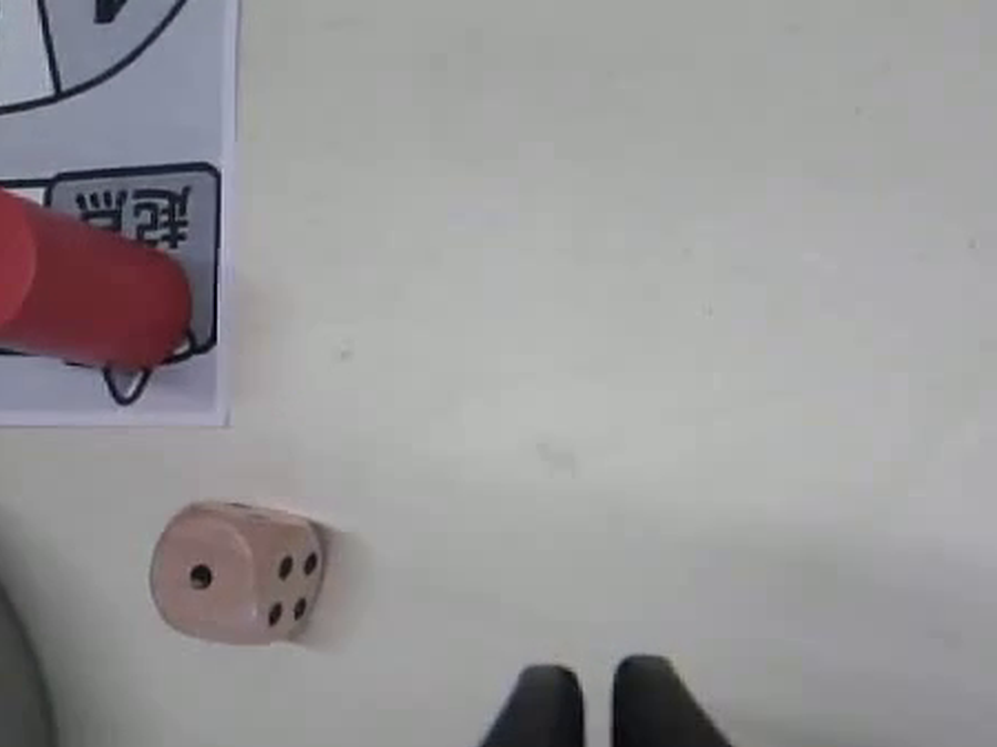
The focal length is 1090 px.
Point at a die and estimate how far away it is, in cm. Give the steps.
Location: (235, 570)
Endpoints: (154, 560), (320, 589)
Apparent size = √((320 - 154)² + (589 - 560)²) = 169 px
Actual size ≈ 3.8 cm
Distance from the camera = focal length · actual size / apparent size = 1090 · 3.8 / 169 = 24.5 cm
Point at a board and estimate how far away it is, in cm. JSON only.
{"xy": [83, 105], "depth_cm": 29.6}
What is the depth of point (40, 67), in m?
0.300
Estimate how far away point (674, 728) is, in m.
0.097
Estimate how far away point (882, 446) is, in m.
0.235
